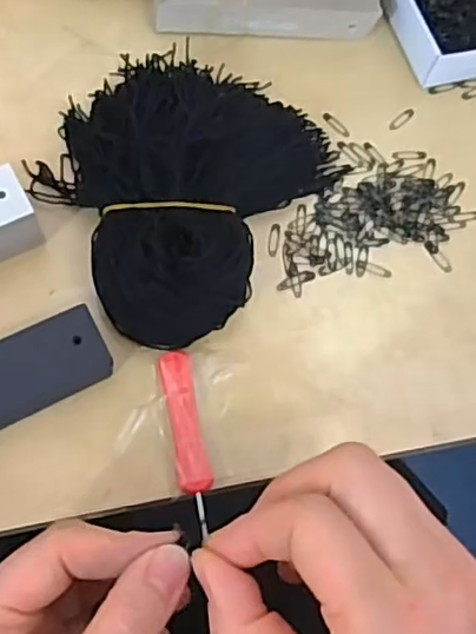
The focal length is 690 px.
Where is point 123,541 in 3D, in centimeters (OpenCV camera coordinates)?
(-4.0, 7.8, 23.9)

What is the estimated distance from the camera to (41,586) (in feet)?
0.748

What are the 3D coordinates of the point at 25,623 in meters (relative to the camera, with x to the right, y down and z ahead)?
(-0.071, 0.101, 0.226)

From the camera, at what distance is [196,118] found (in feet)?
1.095

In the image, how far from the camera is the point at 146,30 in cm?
40.4

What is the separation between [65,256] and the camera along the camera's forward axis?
34.8 centimetres

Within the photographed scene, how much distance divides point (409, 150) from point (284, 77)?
84mm

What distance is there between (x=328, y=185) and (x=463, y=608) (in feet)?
0.762

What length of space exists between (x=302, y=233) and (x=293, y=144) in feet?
0.161

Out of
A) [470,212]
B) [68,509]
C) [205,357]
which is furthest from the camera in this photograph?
[470,212]

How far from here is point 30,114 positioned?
0.377 meters

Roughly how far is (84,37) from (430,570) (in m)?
0.343

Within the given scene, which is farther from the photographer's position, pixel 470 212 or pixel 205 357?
pixel 470 212

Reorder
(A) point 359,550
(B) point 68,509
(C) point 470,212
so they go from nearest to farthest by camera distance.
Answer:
(A) point 359,550 < (B) point 68,509 < (C) point 470,212

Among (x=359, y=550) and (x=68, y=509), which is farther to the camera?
(x=68, y=509)

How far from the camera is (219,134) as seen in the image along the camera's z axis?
339 millimetres

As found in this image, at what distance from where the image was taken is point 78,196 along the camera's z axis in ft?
1.178

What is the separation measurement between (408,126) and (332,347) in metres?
0.147

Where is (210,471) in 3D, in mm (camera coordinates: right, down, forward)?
(-13, 69, 313)

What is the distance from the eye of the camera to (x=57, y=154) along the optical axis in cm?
36.7

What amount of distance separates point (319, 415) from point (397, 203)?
0.423 ft

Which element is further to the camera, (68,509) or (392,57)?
(392,57)

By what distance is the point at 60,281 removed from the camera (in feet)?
1.122
